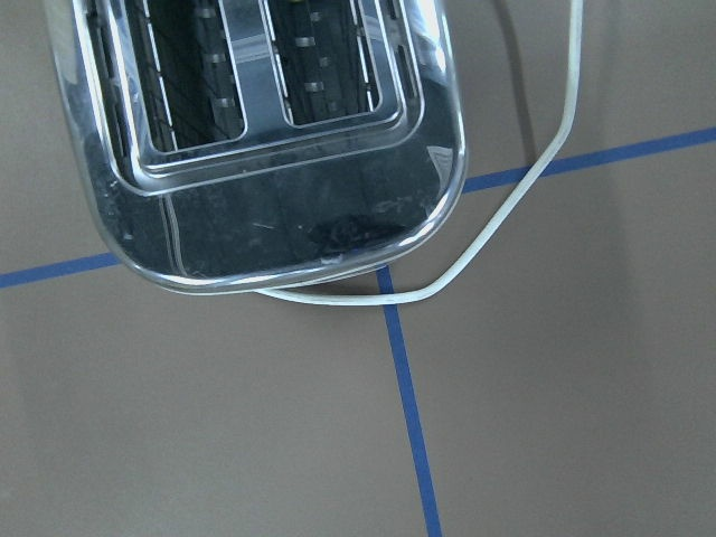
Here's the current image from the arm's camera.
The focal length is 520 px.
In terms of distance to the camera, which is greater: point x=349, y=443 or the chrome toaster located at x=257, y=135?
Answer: Point x=349, y=443
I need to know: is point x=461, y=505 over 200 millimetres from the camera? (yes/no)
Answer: Yes
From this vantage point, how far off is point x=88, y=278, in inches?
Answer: 15 inches
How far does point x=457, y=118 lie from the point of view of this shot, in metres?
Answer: 0.20 metres
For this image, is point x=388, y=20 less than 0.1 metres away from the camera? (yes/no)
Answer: No
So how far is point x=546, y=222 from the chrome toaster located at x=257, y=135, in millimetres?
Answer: 252 millimetres
